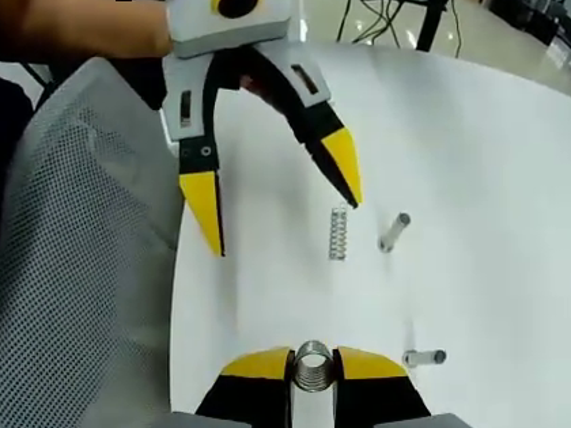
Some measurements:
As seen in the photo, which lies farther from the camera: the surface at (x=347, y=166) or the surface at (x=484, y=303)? The surface at (x=484, y=303)
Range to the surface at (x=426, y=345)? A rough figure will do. Approximately 9 inches
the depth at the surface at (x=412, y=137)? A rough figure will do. Approximately 14 inches
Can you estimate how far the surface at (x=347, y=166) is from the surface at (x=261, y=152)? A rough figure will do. Approximately 7 inches
